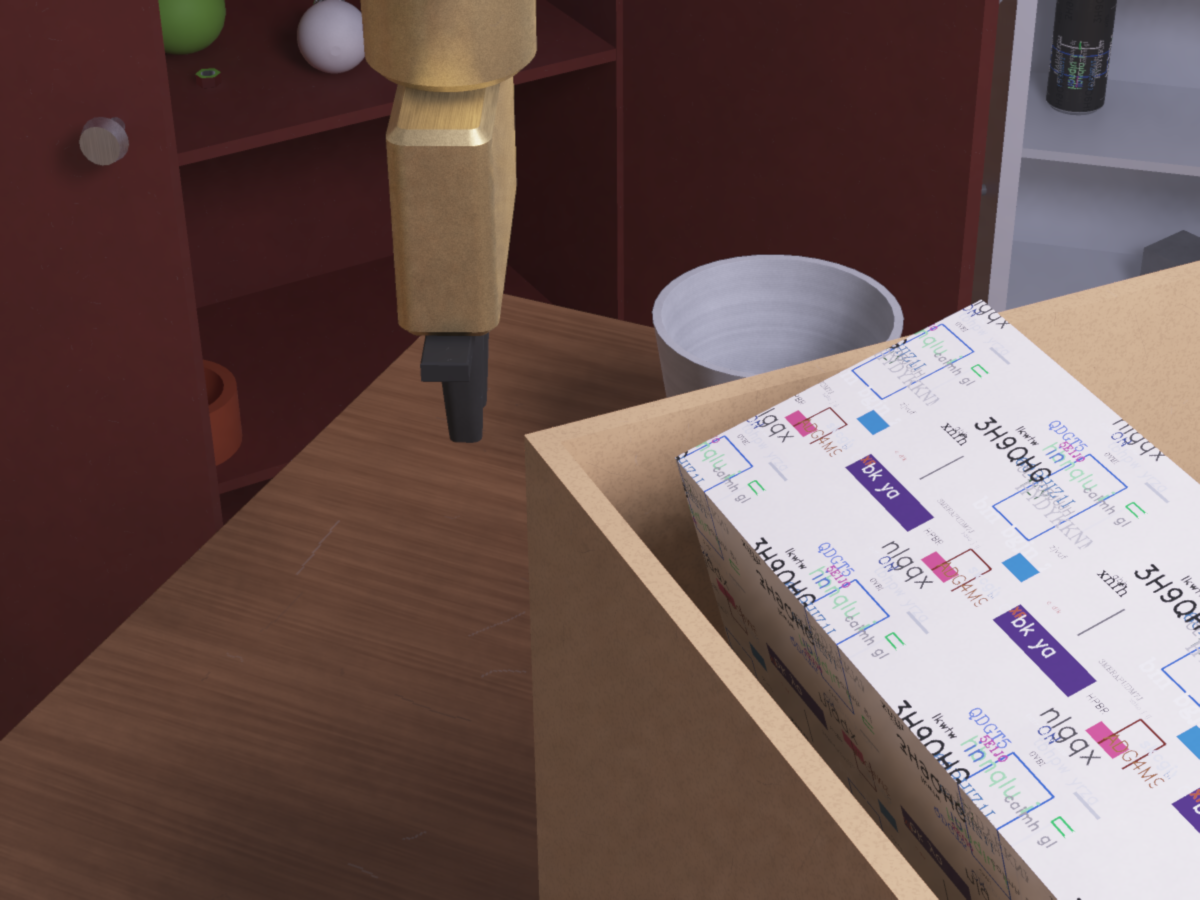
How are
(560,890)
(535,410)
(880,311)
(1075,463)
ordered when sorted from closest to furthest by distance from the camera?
(1075,463) → (560,890) → (880,311) → (535,410)

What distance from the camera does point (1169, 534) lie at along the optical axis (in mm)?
394

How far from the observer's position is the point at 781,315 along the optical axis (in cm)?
82.2

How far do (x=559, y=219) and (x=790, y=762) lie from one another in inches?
60.52

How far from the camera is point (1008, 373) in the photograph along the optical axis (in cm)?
43.5

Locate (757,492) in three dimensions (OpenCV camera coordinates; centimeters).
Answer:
(3.0, 0.8, 42.7)

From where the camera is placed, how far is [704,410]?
1.569ft

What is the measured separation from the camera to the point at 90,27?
1273 mm

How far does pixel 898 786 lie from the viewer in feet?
1.314

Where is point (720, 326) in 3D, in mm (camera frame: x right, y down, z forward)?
(44, -45, 819)

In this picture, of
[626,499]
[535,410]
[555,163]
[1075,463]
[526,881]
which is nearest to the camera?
[1075,463]

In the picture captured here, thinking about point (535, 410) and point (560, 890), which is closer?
point (560, 890)

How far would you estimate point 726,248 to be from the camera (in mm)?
1717

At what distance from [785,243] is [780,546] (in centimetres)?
126.2

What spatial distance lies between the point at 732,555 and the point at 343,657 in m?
0.346

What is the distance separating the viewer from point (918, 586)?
39.9 cm

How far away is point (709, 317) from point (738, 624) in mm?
368

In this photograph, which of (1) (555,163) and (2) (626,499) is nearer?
(2) (626,499)

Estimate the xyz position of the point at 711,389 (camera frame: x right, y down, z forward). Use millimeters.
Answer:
(24, -13, 482)

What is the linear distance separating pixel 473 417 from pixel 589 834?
0.598ft

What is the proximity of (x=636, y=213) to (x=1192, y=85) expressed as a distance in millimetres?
640

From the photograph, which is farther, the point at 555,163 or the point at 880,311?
the point at 555,163

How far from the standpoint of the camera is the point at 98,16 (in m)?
1.269
